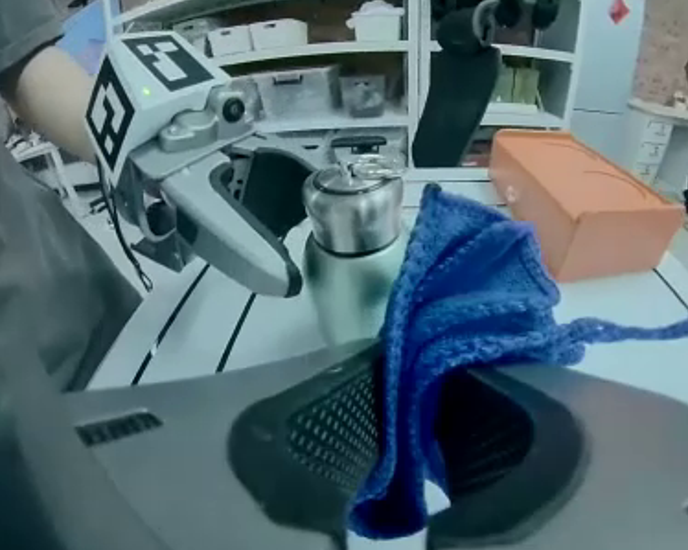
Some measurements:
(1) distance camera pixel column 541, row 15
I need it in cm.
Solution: 78.8
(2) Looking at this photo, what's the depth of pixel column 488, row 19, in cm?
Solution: 49.1
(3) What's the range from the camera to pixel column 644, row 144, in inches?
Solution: 47.2
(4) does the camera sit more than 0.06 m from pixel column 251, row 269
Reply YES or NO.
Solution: YES
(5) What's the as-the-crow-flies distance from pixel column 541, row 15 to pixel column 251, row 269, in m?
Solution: 1.784
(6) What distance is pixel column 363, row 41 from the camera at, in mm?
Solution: 1172
